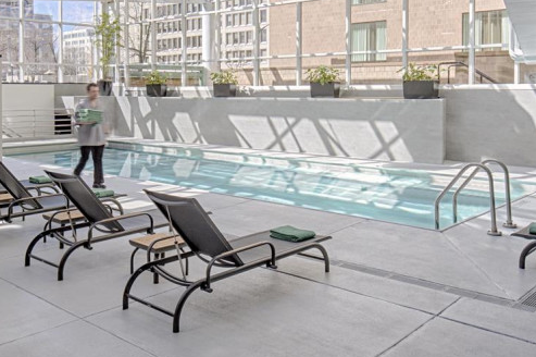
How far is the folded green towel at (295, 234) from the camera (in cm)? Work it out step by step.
Opposite edges: (270, 229), (314, 238)
Physical span ~ 38.3 cm
Apparent span = sqrt((314 - 270)**2 + (238 - 229)**2) = 45 px
Focal length ~ 570 px
Depth = focal length * physical span / apparent span = 570 * 38.3 / 45 = 485.1 cm
